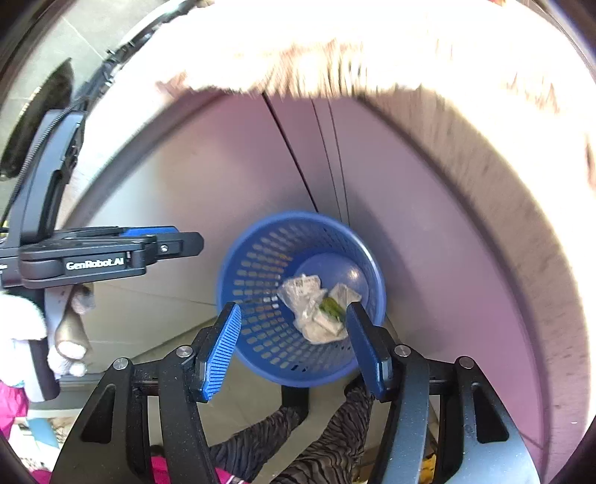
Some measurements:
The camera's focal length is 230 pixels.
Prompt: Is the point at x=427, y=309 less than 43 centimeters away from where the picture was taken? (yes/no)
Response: yes

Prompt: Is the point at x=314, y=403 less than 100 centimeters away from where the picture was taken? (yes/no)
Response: yes

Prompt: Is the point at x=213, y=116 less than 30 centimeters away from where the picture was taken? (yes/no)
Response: yes

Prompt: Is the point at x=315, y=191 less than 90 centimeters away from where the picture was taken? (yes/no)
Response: yes

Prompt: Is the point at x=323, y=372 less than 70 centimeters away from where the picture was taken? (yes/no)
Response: yes

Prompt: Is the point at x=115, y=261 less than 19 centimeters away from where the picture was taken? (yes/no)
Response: yes

